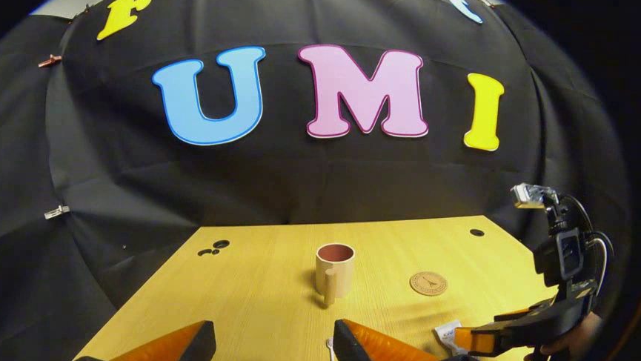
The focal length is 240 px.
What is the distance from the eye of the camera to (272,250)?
2.051 feet

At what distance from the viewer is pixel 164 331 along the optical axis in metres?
0.280

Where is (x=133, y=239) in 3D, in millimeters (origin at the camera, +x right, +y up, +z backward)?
(-645, -207, -611)

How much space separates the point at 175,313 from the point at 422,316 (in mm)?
498

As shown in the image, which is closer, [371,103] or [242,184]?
[371,103]

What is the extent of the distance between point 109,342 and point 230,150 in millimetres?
636

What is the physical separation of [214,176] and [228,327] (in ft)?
1.642

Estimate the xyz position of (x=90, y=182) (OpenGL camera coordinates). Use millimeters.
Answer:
(-750, 38, -514)

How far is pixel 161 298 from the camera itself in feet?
1.236

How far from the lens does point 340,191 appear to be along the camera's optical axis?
2.405 feet

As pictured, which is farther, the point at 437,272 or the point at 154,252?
the point at 154,252

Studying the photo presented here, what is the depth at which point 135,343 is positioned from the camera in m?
0.227

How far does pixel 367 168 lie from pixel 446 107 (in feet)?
1.161

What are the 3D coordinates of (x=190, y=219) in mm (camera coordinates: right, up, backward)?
(-453, -146, -734)

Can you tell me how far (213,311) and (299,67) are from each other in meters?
0.693

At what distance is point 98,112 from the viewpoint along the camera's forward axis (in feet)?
1.689

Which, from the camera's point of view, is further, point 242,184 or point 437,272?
point 242,184

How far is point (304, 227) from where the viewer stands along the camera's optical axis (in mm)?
772

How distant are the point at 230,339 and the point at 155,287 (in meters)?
0.274

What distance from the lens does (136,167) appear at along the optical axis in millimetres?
607

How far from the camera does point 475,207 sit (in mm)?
795
